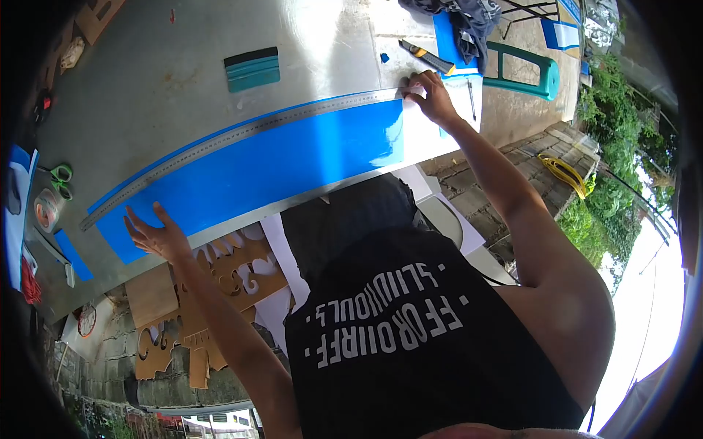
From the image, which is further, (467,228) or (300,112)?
(467,228)

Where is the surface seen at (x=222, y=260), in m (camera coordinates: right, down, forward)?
(-0.766, 0.247, 1.173)

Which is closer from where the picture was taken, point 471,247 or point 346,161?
point 346,161

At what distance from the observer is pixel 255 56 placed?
296 mm

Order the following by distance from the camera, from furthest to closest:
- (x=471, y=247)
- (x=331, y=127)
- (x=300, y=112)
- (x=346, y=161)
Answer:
(x=471, y=247) → (x=346, y=161) → (x=331, y=127) → (x=300, y=112)

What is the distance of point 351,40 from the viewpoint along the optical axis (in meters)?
0.34

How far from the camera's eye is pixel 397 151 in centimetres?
56.3

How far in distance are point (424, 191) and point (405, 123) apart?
2.700ft

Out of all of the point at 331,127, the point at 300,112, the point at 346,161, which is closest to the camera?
the point at 300,112

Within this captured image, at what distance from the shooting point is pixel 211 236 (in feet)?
1.53

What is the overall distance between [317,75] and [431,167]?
1537 mm

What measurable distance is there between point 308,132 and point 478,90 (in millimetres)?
535

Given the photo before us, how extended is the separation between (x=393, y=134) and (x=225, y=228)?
0.47 m

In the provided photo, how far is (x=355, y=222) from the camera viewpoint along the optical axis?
1.765 feet

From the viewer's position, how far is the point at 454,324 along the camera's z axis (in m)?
0.18

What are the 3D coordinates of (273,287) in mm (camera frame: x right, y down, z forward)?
(-399, 348, 1067)

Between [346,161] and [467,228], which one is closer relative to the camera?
[346,161]

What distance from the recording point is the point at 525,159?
69.72 inches

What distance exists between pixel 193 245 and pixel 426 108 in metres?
0.64

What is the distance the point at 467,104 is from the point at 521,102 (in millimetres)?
2205

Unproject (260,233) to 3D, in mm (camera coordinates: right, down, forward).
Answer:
(-530, 85, 1241)

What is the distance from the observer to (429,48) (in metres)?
0.40

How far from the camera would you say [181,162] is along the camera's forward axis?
0.35 metres
